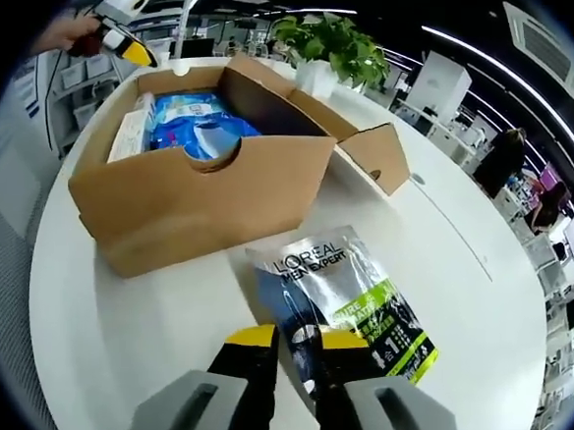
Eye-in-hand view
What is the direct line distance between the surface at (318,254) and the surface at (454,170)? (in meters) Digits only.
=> 0.737
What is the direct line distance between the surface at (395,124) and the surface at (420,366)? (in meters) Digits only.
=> 0.814
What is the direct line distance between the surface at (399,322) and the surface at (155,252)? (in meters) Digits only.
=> 0.192
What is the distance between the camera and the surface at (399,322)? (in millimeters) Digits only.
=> 138
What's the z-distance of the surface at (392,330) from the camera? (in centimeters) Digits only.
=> 13.2
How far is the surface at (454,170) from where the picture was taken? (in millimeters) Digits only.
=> 566
